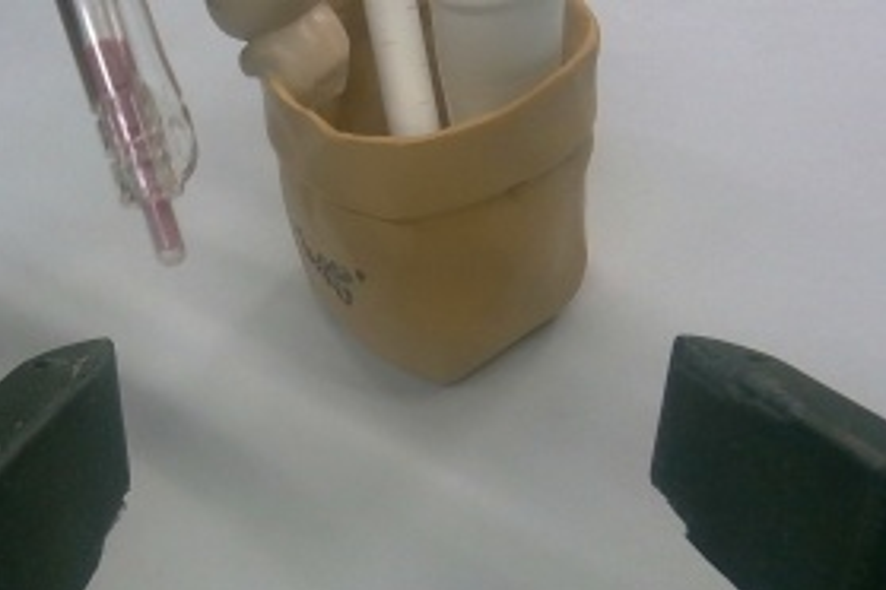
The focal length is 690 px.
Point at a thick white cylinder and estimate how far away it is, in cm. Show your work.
Pixel: (500, 36)
Edges: (439, 61), (560, 61)
Apparent size = 560 - 439 = 121 px
Real size ≈ 2.2 cm
Depth = focal length * real size / apparent size = 690 * 2.2 / 121 = 12.5 cm
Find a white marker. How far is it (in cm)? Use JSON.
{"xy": [420, 112], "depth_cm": 16.2}
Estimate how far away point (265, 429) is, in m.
0.189
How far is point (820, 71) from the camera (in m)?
0.232
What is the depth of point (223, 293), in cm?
22.6
